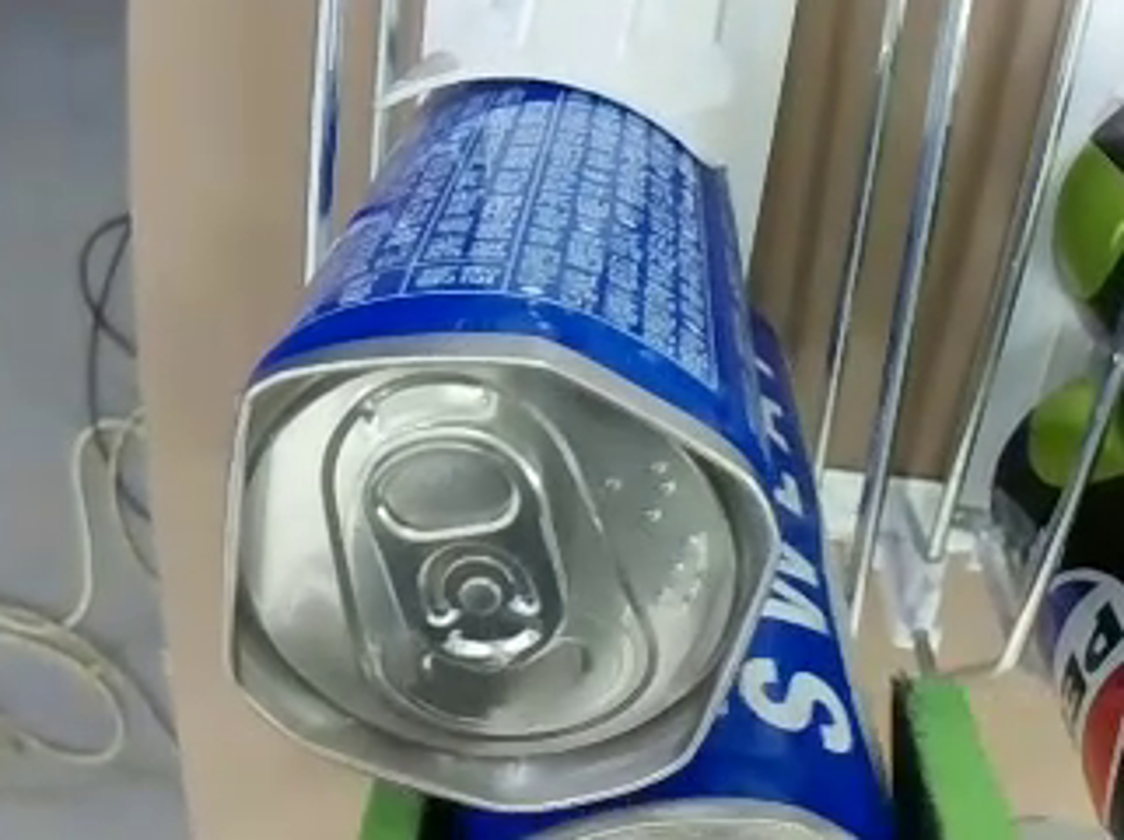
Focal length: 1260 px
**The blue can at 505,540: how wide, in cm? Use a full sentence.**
Side to side, the width of the blue can at 505,540 is about 4.5 cm.

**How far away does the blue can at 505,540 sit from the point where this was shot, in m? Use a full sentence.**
From the viewpoint of this photo, the blue can at 505,540 is 0.106 m away.

